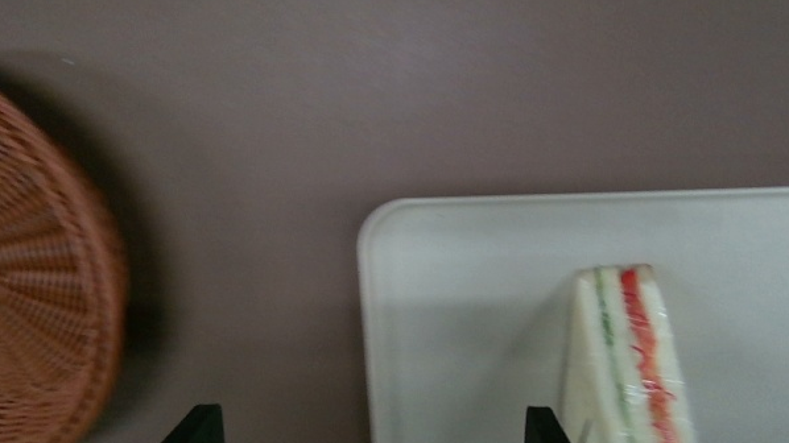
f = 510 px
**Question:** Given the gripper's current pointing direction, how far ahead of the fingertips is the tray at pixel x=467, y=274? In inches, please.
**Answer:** 7.2in or so.

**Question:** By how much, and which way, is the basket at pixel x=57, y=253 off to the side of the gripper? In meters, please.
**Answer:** Roughly 0.228m left.

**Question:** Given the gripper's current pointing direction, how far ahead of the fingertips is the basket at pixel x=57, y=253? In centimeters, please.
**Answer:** Approx. 18.4cm.

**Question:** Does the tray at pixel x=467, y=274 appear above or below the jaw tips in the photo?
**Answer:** The tray at pixel x=467, y=274 appears above the jaw tips in the photo.

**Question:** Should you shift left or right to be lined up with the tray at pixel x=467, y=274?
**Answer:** Right, as far as I can tell.

